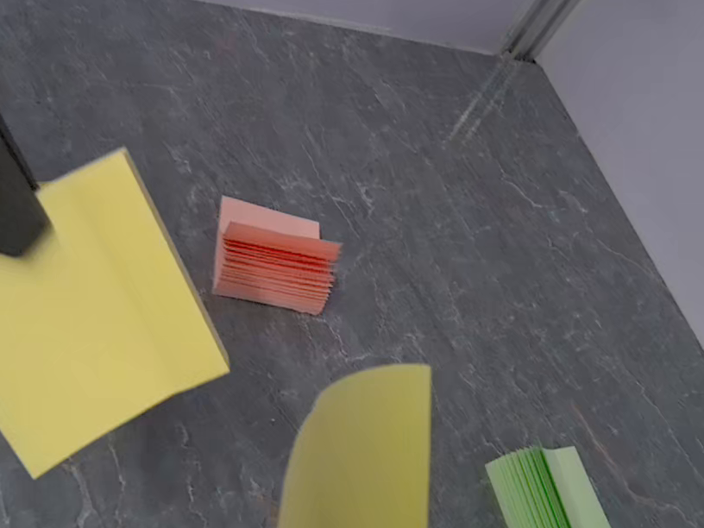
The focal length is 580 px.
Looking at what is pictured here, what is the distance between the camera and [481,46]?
0.790 m

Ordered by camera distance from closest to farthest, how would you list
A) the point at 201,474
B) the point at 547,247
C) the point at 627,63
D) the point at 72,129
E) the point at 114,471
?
the point at 114,471 < the point at 201,474 < the point at 72,129 < the point at 547,247 < the point at 627,63

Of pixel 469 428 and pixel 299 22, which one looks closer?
pixel 469 428

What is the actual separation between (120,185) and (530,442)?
366 millimetres

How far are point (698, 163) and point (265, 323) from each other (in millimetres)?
480

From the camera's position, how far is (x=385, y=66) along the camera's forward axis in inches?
24.43

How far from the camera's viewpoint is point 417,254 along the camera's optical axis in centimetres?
49.3

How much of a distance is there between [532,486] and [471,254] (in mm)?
201

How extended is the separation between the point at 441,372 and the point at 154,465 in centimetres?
22.1

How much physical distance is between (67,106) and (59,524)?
28.3 cm

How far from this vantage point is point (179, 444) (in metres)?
0.313

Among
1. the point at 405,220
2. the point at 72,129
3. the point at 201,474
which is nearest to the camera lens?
the point at 201,474

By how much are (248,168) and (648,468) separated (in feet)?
1.244

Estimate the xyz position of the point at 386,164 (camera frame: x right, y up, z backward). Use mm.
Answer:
(26, 79, -538)

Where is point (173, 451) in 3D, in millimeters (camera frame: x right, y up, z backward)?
(-102, -100, -310)

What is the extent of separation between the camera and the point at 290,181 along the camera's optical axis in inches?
18.70

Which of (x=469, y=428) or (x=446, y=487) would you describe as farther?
(x=469, y=428)

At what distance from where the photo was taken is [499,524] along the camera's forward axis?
1.253 ft

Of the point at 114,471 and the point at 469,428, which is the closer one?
the point at 114,471

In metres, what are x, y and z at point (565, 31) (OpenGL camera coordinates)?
(0.246, 0.251, -0.782)

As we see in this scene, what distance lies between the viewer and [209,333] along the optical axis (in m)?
0.174

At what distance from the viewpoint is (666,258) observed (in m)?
0.651

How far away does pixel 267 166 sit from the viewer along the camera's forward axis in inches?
18.65
